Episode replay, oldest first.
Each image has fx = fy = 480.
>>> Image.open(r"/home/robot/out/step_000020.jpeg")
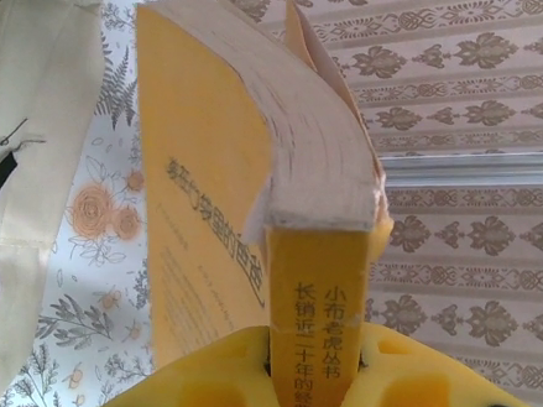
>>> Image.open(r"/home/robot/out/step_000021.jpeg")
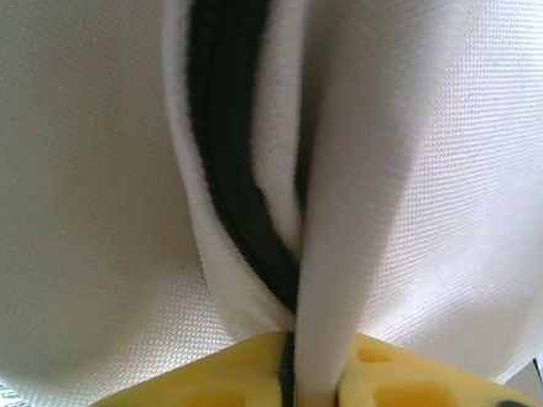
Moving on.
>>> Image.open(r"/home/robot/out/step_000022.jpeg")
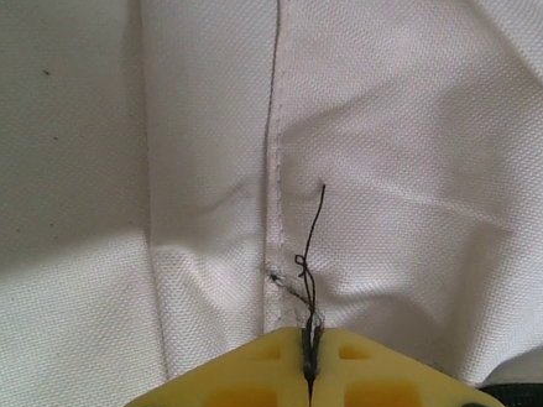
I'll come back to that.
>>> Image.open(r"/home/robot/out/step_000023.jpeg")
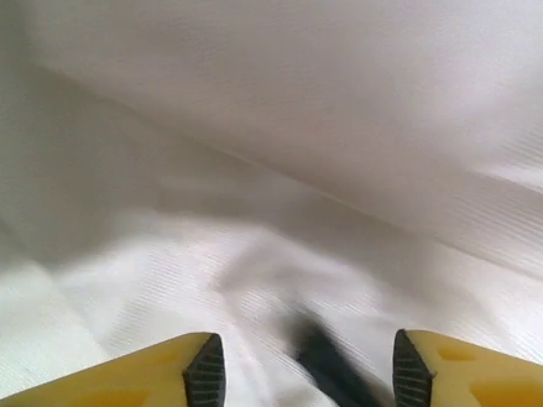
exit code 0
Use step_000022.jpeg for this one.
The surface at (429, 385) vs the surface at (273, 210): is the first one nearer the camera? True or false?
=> true
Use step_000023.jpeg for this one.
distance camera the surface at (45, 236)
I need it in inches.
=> roughly 5.3 in
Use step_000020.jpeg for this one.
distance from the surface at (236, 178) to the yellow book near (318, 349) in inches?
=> roughly 1.9 in
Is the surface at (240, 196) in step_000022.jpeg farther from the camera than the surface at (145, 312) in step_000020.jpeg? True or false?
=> false
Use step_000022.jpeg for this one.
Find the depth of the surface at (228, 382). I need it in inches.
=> roughly 2.9 in
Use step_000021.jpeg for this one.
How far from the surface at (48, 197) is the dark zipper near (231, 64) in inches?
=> roughly 1.8 in
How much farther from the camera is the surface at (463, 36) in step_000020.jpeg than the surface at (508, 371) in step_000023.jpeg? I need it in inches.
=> 19.0 in
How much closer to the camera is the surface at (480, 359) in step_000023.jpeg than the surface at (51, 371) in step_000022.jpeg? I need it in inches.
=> 1.5 in
